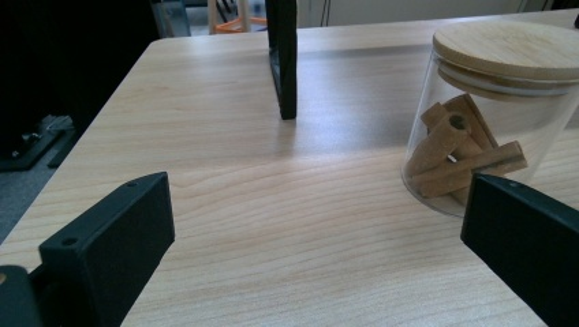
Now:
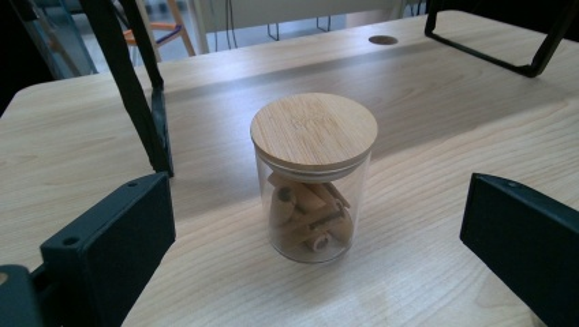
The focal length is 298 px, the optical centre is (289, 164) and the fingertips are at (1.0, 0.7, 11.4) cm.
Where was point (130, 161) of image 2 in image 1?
[250, 101]
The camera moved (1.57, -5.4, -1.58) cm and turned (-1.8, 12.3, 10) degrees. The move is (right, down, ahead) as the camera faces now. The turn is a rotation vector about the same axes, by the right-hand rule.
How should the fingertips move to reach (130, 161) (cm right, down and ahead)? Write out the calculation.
Match in image 1: (250, 101)
Lens distortion: small
With the camera's turn undone = (250, 101) rotated by (1.8, -12.3, -10) degrees = (170, 101)
Disparity in y = 101 − 161 = -60 px
Pixels from centre = 101 − 164 = -63 px
Depth = (focal length × move down − pixels from centre × move ahead) / disparity = (298 × (-5.4) − (-63) × (-1.58)) / (-60) = (-1609.2 − 99.54) / (-60) = -1708.74 / (-60) = 28.5 cm
Right of the camera = (x − centre x) × depth / focal length = (130 − 289) × 28.5 / 298 = -15.2 cm
Down from the camera = (y − centre y) × depth / focal length = (161 − 164) × 28.5 / 298 = -0.3 cm
From the fingertips = (right, down, depth) − fingertips = (-15.2, -0.3, 28.5) − (1.0, 0.7, 11.4) = (-16.2, -1.0, 17.1) cm
Would the fingertips close on that exact spot? no
